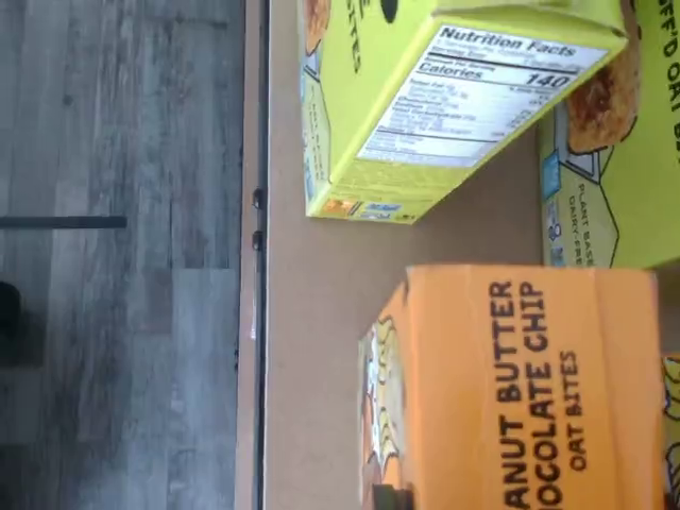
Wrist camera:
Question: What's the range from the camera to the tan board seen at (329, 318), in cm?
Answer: 26.9

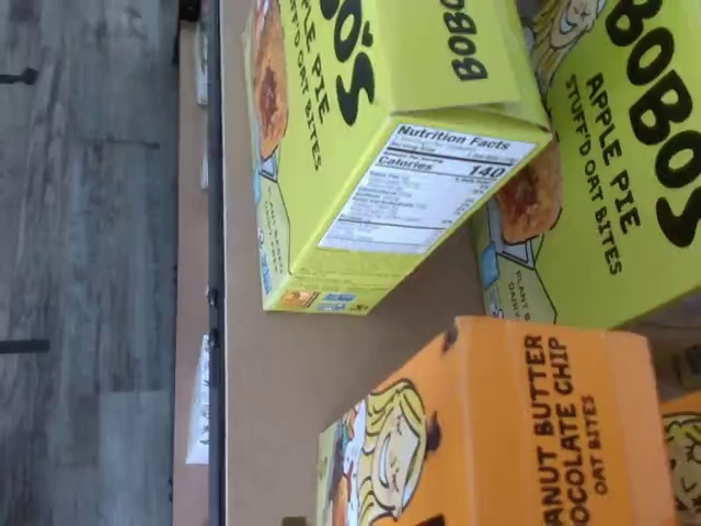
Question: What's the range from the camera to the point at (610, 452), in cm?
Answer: 14.2

